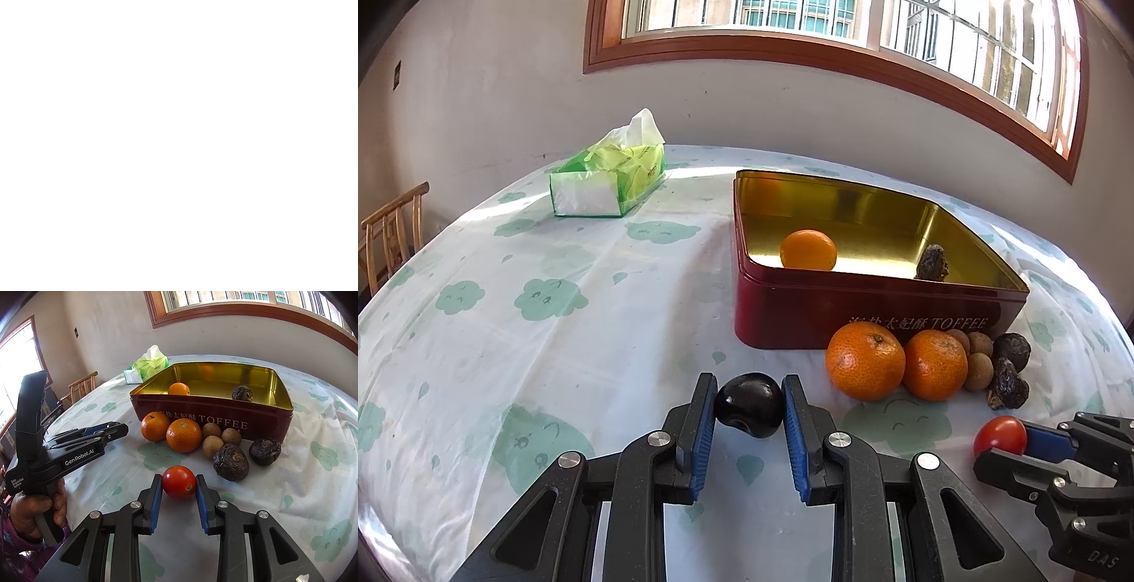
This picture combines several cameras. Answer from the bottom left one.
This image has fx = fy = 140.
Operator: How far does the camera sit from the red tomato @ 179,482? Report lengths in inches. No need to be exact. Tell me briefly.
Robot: From the lens, the red tomato @ 179,482 is about 4 in away.
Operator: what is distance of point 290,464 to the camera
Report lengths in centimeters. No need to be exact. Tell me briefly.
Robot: Seen from the camera, point 290,464 lies at a depth of 12 cm.
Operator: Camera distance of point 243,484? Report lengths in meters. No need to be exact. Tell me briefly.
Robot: Seen from the camera, point 243,484 lies at a depth of 0.12 m.
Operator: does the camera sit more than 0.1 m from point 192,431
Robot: Yes.
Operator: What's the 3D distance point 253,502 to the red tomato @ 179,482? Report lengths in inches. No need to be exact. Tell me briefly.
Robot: The vector from point 253,502 to the red tomato @ 179,482 has a length of 3 in.
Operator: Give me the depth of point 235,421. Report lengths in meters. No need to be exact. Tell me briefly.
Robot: In this image, the depth of point 235,421 is roughly 0.15 m.
